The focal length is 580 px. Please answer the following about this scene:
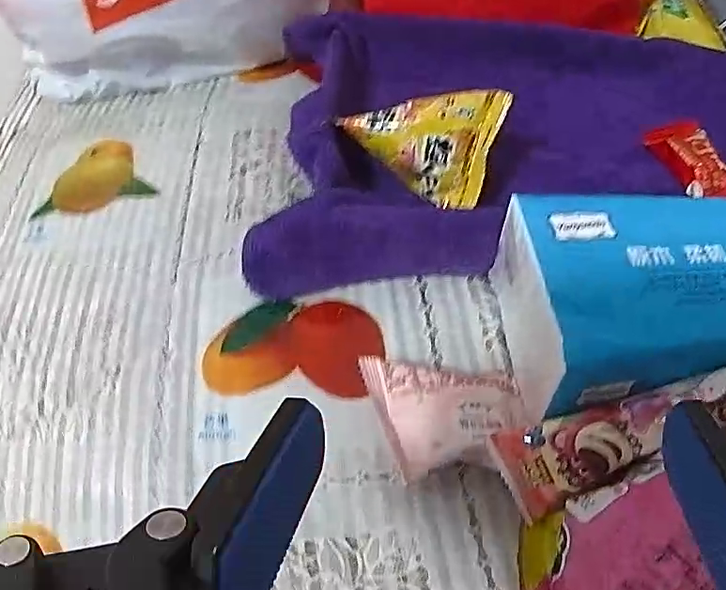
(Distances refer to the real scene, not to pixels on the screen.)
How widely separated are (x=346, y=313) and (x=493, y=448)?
3.81 inches

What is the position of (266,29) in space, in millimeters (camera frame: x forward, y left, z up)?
(365, 73, 178)

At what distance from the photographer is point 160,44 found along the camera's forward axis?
1.142ft

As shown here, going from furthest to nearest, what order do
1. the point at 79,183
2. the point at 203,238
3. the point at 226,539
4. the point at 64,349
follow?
the point at 79,183
the point at 203,238
the point at 64,349
the point at 226,539

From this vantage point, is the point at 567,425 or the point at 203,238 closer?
the point at 567,425

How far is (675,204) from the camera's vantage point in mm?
232

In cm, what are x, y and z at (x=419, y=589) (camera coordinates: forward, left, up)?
(19.2, -1.6, -10.8)

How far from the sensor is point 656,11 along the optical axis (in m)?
0.398

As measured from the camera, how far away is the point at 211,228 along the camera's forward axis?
300mm

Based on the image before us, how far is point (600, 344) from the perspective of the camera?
191mm

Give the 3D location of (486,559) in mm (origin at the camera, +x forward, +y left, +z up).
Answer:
(198, -42, -100)

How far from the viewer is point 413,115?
0.282 meters

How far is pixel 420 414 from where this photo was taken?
0.213m

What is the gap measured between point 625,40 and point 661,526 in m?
0.376

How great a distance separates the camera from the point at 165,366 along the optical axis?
0.250 meters

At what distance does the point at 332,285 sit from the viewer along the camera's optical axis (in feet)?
0.899

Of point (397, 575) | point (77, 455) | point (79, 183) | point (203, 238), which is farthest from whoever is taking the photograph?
point (79, 183)

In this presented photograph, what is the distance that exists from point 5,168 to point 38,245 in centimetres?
9.2

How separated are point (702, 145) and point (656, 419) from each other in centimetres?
21.6

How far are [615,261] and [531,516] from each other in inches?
4.09

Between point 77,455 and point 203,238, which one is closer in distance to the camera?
point 77,455

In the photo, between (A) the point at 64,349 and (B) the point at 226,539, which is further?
(A) the point at 64,349

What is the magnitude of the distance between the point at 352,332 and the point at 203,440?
0.083 meters
